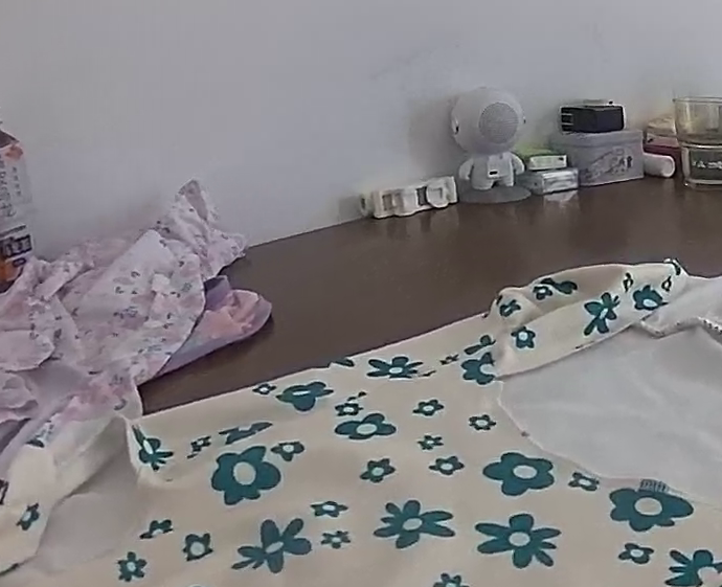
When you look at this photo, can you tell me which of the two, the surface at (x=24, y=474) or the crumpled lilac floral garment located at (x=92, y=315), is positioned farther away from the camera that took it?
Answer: crumpled lilac floral garment located at (x=92, y=315)
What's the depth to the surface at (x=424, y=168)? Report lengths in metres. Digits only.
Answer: 0.914
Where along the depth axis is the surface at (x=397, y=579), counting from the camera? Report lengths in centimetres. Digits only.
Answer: 25.9
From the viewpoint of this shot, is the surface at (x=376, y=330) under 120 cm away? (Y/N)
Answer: Y
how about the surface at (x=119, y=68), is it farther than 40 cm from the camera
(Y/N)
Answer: Y
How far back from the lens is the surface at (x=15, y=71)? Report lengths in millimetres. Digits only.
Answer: 710
